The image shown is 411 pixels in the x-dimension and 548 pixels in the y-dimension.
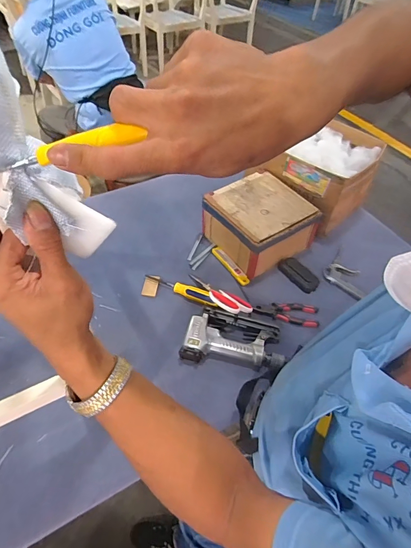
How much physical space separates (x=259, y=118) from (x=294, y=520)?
11.23 inches

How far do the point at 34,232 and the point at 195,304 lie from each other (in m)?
0.584

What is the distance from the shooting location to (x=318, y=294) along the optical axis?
86.9 cm

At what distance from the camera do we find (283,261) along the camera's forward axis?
903mm

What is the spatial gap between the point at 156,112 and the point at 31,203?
0.407 ft

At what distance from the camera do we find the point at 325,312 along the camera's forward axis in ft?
2.752

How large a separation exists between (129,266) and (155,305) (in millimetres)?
134

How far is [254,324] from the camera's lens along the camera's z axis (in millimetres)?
789

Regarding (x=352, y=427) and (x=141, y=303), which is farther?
(x=141, y=303)

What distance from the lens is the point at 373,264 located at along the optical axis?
0.928 m

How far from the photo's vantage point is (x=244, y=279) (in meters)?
0.878

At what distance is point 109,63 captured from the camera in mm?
1574

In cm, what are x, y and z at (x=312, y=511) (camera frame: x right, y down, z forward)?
(8.0, 17.9, 26.4)

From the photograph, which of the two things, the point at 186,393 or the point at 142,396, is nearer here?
the point at 142,396

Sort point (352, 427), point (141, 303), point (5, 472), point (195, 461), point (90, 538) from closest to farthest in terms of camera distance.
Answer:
point (352, 427), point (195, 461), point (5, 472), point (141, 303), point (90, 538)

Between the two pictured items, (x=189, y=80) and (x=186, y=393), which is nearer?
(x=189, y=80)

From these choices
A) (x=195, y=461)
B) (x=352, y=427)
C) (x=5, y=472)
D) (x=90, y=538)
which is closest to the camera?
(x=352, y=427)

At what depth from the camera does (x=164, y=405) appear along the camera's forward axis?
13.10 inches

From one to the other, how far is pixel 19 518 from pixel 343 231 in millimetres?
964

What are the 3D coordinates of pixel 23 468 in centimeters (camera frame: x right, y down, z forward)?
(-31.0, 33.1, 59.5)

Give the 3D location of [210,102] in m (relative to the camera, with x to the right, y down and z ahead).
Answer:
(0.003, -0.101, 0.205)

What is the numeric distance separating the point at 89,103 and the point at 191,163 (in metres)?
1.664

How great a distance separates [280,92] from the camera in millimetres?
215
